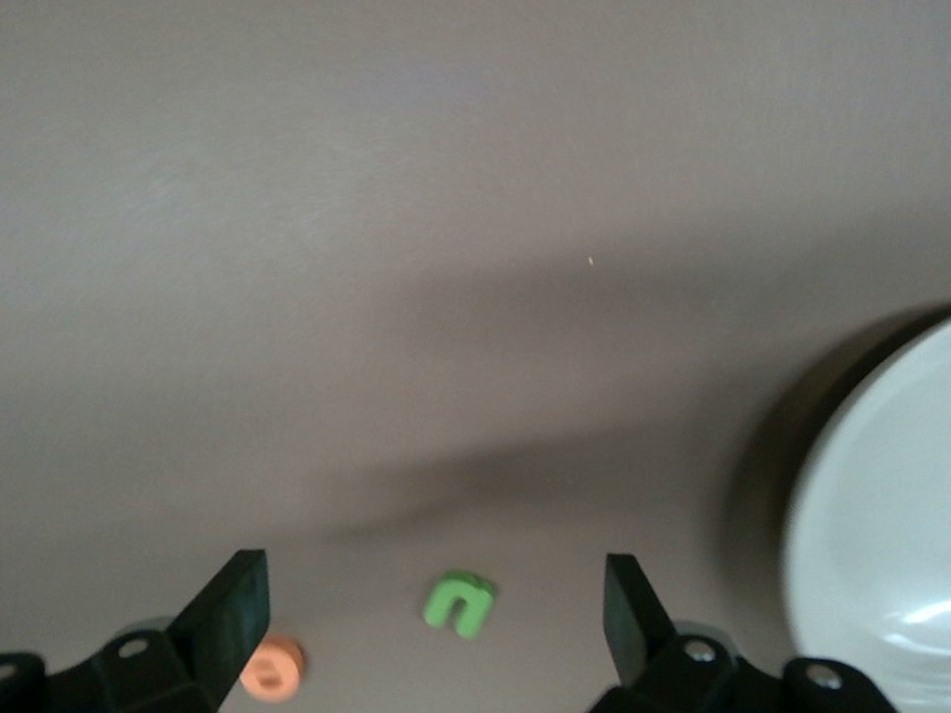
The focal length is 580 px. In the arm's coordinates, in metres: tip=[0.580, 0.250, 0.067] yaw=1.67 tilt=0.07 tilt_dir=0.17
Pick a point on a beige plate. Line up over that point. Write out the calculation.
Beige plate: pixel (878, 550)
Going straight down, the gripper lands at: (449, 473)
Offset right in the picture: about 0.178 m
Offset up in the picture: about -0.035 m
Picture right, in the arm's axes = (cos(yaw), sin(yaw)) = (cos(1.67), sin(1.67)) = (-0.099, 0.995)
Picture up, in the arm's axes = (-sin(yaw), cos(yaw)) = (-0.995, -0.099)
Move = offset right * picture right + offset up * picture up = 0.178 * (-0.099, 0.995) + (-0.035) * (-0.995, -0.099) = (0.017, 0.181) m
Target = tip + move = (0.580, 0.250) + (0.017, 0.181) = (0.597, 0.431) m
Length of the move = sqrt(0.017^2 + 0.181^2) = 0.182 m
Already lined up (within 0.02 m)? 0.182 >= 0.02, so no
